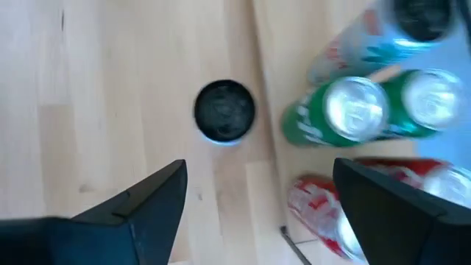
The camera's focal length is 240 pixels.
To point right at the green can seen at (424,91), the image-frame shift for the gripper is up.
The gap between the jaw tips and the canned beverage seen at (314,206) is about 139 mm.
To bring the tool in line with the green can seen at (424,91), nudge it right.
The along-axis distance from the fingertips to the green can seen at (424,91) works out to 109 mm.
